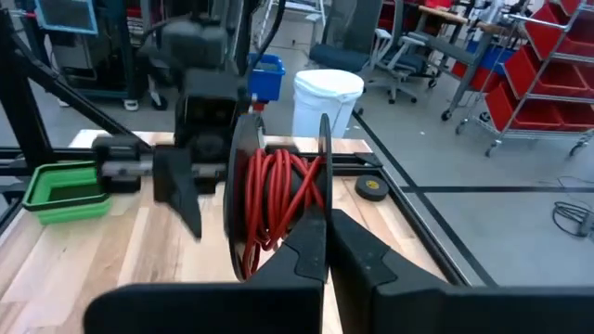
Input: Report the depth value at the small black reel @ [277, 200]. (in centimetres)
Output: 12.0 cm from the camera.
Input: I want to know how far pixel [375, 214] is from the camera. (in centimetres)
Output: Pixel [375, 214] sits about 64.9 cm away.
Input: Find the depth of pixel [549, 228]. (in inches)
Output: It's about 79.4 in away.
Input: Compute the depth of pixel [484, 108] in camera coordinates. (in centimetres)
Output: 310.0 cm from the camera.
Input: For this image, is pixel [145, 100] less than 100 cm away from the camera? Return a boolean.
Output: False
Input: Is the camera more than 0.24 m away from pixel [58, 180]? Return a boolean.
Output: True
